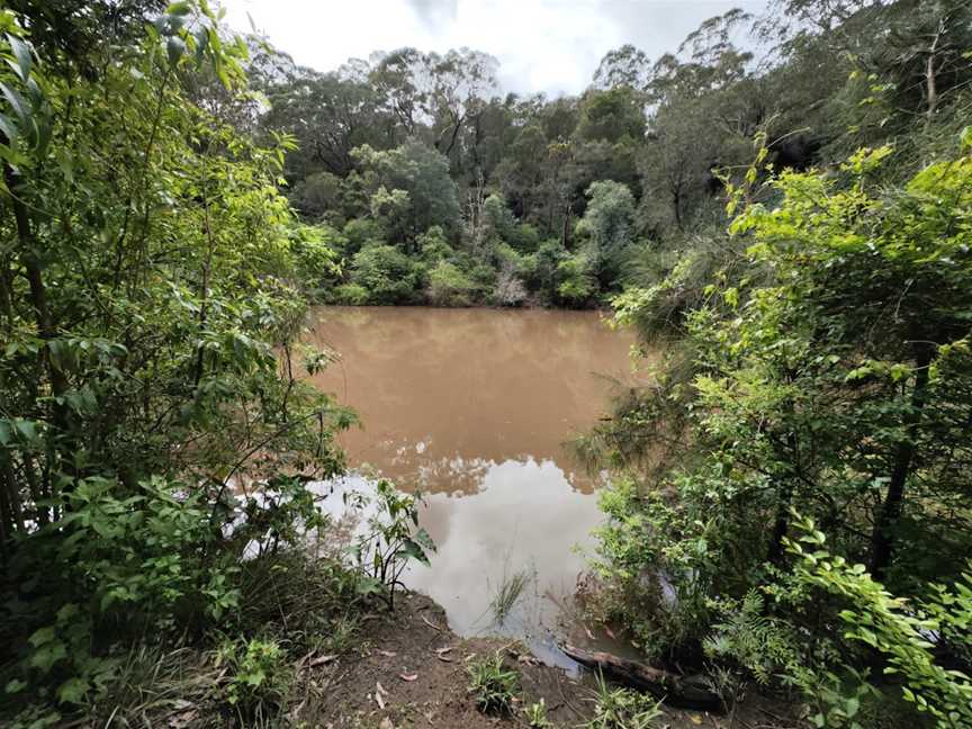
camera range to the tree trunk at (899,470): 2.39 metres
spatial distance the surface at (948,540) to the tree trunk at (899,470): 0.38 metres
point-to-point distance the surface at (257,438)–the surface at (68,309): 1.32 metres
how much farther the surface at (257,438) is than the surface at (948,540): 0.91 metres
